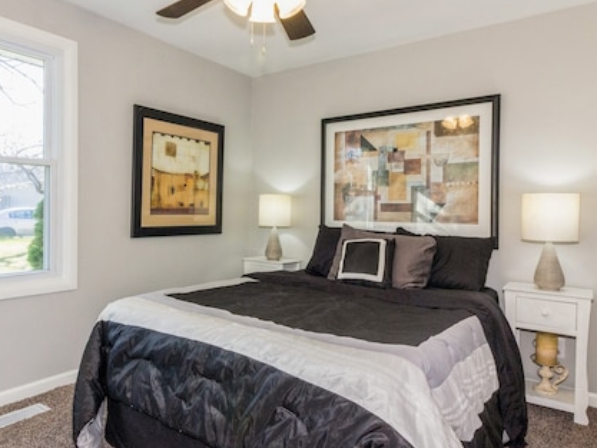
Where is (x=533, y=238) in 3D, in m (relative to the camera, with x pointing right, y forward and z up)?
(1.35, 2.82, -0.08)

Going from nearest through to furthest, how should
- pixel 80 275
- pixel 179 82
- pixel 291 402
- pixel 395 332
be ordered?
1. pixel 291 402
2. pixel 395 332
3. pixel 80 275
4. pixel 179 82

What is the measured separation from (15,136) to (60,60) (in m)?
0.59

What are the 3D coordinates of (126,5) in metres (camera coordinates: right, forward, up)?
(-1.13, 2.98, 1.43)

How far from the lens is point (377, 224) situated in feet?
12.3

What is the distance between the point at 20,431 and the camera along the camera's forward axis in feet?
7.59

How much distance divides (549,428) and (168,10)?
297cm

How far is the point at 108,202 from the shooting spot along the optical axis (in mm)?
3219

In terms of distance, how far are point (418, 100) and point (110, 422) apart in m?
2.98

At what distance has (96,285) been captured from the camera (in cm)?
317

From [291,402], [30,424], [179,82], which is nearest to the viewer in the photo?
[291,402]

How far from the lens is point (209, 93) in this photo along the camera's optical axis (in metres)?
4.04

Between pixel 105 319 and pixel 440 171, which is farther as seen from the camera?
pixel 440 171

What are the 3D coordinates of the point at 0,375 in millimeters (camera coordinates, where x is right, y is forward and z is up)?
(-1775, 2619, -903)

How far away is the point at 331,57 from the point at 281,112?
2.16ft

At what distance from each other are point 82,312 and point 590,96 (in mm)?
3531

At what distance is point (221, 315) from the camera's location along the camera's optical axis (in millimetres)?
2051

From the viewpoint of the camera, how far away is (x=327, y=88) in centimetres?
404

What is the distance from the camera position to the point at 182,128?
3753 millimetres

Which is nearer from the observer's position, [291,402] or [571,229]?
[291,402]

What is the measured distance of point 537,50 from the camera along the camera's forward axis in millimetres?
3164

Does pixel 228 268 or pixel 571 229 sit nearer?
pixel 571 229

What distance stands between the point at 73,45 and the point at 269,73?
1.88 metres
